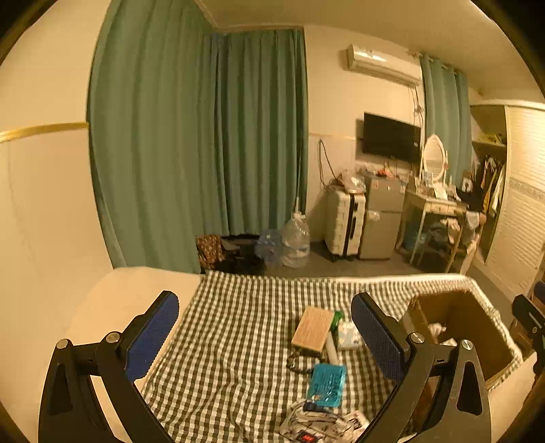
Prompt: Work out how much farther the point at 376,86 lies from the camera than the point at 371,332 does. Give it in cm. Answer in a sentence.
Response: The depth of the point at 376,86 exceeds that of the point at 371,332 by 142.1 cm.

Prompt: How much farther into the scene does the point at 351,188 lie than the point at 170,81 (cm)? Answer in a sentence.
Response: Along the optical axis, the point at 351,188 is offset behind the point at 170,81 by 71.6 cm.

Prompt: Guess how far the white tube near 331,351 is from the lens. Give it in cm. Answer in a sentence.
Response: Measured from the camera, the white tube near 331,351 is 39.8 cm away.

Prompt: What is the Euclidean distance between the point at 170,81 and the point at 218,137 (cm)? Answer in a sentence.
Response: Going straight from the point at 170,81 to the point at 218,137 covers 95.5 cm.

Prompt: Quick one: depth of the checked cloth near 238,341 (cm)? Answer in a sentence.
Response: From the lens, the checked cloth near 238,341 is about 43.8 cm away.

